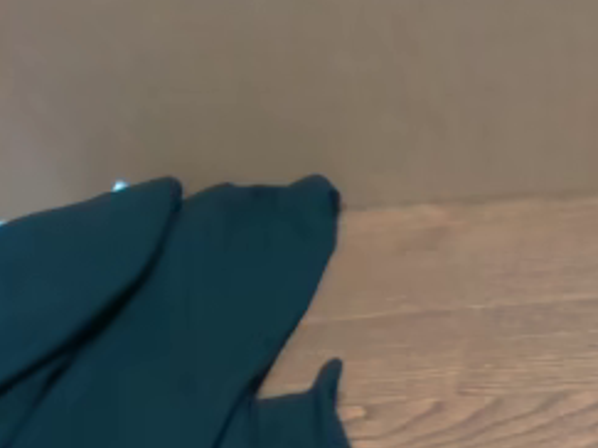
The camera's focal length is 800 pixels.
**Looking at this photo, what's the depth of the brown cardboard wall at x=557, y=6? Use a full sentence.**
Along the camera's viewing axis, the brown cardboard wall at x=557, y=6 is 533 mm out.

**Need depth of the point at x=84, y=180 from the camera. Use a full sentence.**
The range from the camera to the point at x=84, y=180 is 675 mm.

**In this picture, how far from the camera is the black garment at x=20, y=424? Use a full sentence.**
From the lens, the black garment at x=20, y=424 is about 396 mm away.

